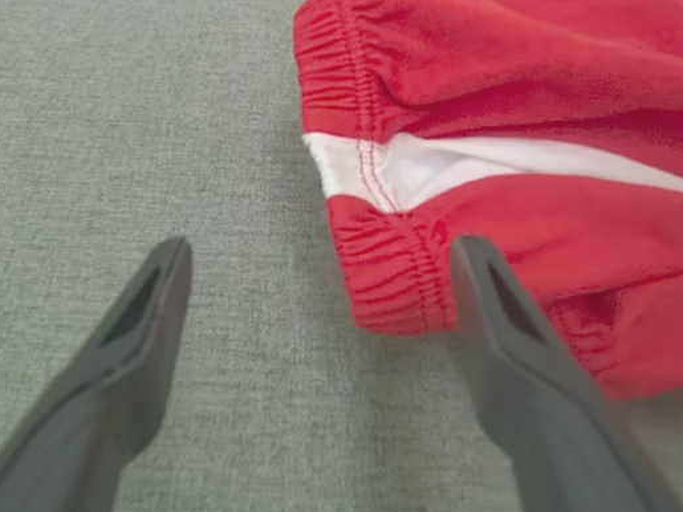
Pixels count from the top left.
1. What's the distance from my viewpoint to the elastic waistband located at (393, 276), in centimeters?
13.5 centimeters
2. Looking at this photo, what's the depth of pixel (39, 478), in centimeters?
6.8 centimeters
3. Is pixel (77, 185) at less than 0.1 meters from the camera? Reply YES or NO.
NO
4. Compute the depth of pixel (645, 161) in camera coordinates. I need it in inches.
6.2 inches
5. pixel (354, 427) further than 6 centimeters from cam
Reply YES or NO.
YES
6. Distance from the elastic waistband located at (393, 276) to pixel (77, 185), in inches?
4.1 inches
